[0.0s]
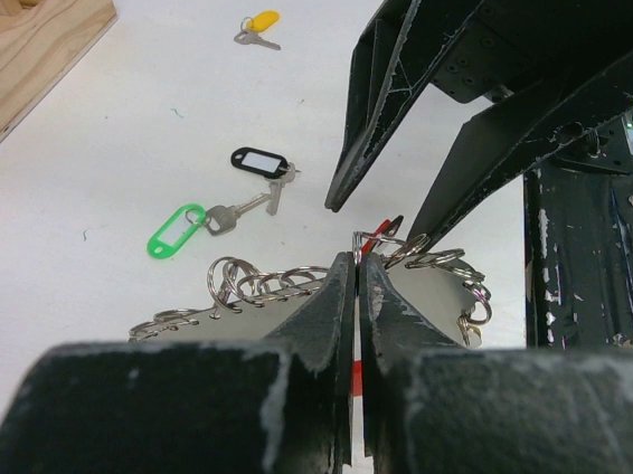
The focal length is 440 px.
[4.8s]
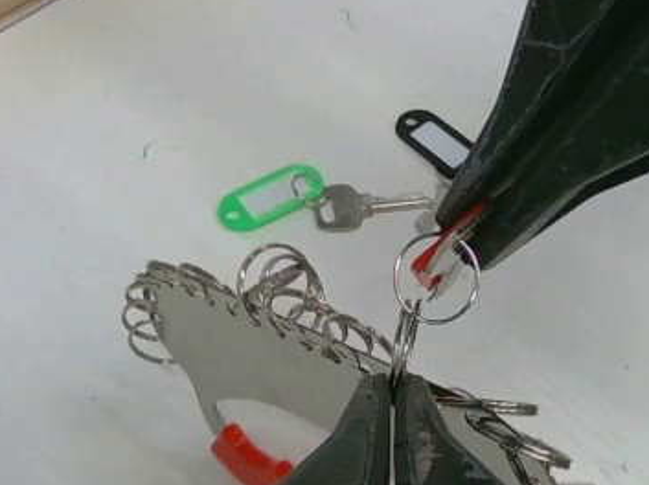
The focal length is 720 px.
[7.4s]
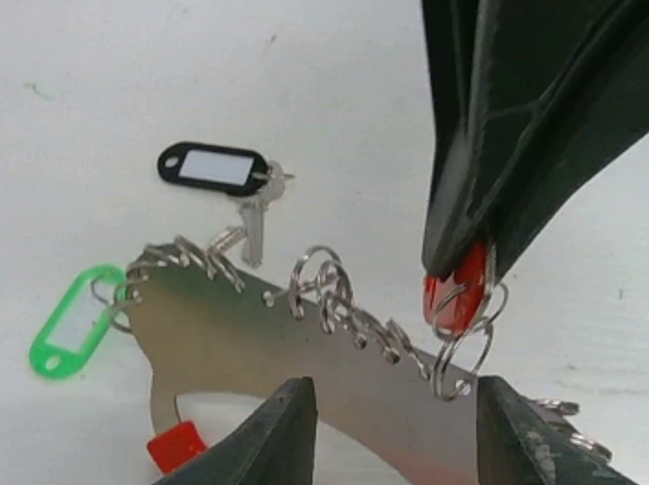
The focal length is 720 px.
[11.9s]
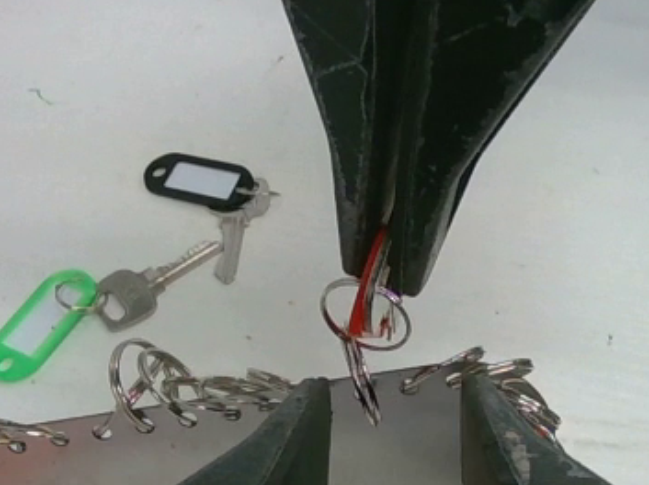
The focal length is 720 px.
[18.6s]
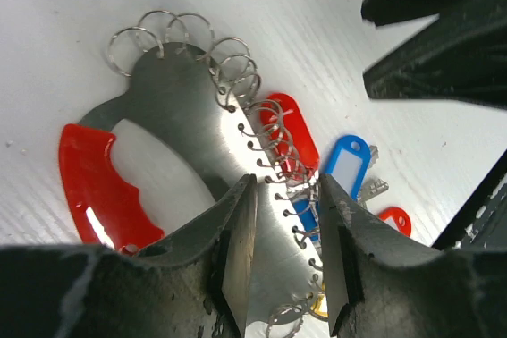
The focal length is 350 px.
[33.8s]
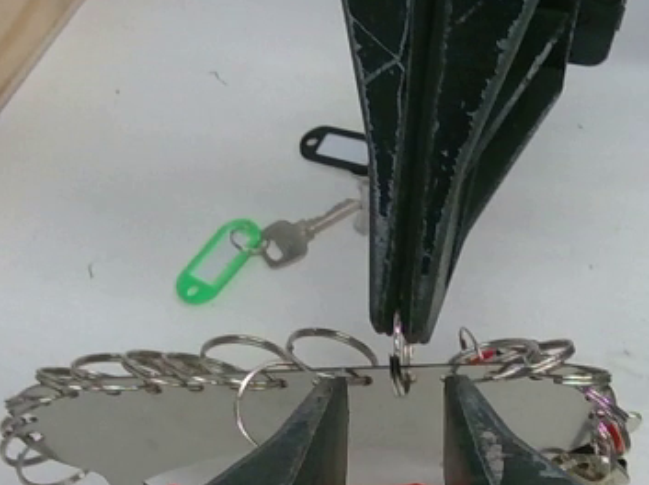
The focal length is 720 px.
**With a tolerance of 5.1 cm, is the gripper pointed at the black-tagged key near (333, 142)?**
nope

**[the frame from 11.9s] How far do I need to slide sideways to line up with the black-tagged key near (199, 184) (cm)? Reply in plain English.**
Relative to the jaws, the side-to-side position of the black-tagged key near (199, 184) is 8.1 cm left.

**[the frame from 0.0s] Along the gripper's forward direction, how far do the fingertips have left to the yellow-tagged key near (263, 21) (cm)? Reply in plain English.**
Counting only the direction the gripper points, the yellow-tagged key near (263, 21) is ahead of the jaw tips by 39.0 cm.

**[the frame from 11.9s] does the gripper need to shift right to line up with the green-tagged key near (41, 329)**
nope

